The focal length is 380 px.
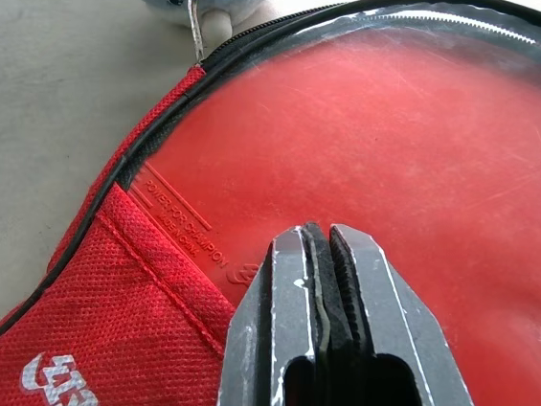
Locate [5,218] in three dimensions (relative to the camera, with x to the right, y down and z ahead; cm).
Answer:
(-9.5, 0.6, 13.6)

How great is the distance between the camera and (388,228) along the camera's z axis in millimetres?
111

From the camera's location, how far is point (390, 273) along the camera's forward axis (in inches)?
2.85

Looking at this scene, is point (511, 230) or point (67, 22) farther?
point (67, 22)

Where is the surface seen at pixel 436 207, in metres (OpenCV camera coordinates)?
(0.050, 0.001, 0.114)

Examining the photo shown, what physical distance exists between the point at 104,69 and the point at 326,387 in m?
0.165

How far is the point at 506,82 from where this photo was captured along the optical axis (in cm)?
13.2

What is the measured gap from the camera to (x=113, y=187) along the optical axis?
4.47 inches

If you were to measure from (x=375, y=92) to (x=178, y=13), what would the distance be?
8.9 centimetres

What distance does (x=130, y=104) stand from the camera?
6.33 inches

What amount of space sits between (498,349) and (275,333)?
68 millimetres

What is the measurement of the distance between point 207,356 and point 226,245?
30 mm

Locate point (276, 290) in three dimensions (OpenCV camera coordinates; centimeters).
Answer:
(0.1, 1.6, 6.8)

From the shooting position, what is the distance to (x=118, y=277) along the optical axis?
10.2 centimetres

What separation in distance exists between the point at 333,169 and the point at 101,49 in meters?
0.130

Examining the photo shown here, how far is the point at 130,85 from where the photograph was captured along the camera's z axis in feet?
0.544

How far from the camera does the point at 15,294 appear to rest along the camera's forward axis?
0.401ft

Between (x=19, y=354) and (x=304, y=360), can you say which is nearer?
(x=304, y=360)

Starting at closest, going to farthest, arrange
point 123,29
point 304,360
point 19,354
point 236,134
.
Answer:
point 304,360 → point 19,354 → point 236,134 → point 123,29

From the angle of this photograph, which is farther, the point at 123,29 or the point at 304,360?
the point at 123,29

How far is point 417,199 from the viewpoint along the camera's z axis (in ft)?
0.378

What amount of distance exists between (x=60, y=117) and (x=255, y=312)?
0.452 feet

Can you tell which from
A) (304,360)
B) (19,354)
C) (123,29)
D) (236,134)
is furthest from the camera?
(123,29)
